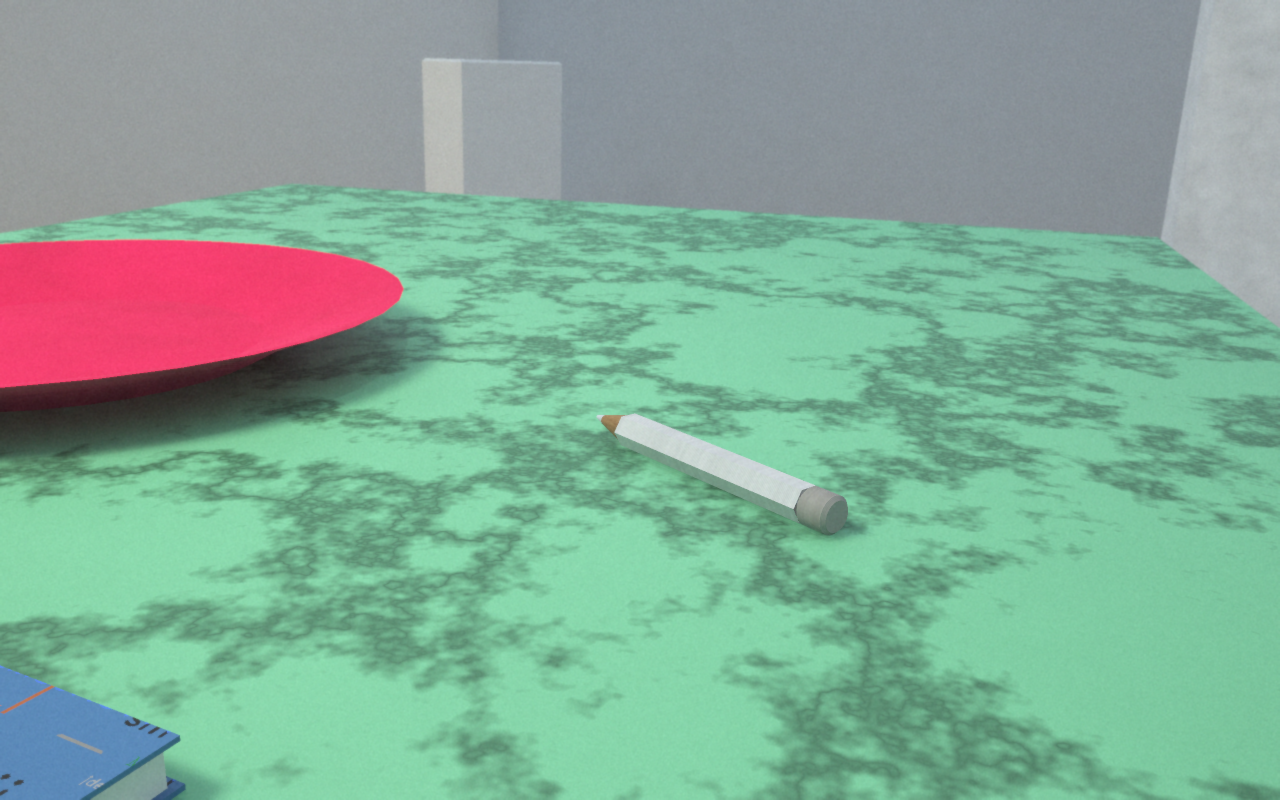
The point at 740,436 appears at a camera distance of 33.4 cm.
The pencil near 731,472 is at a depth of 28.4 cm.
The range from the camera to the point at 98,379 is 30.0 cm.
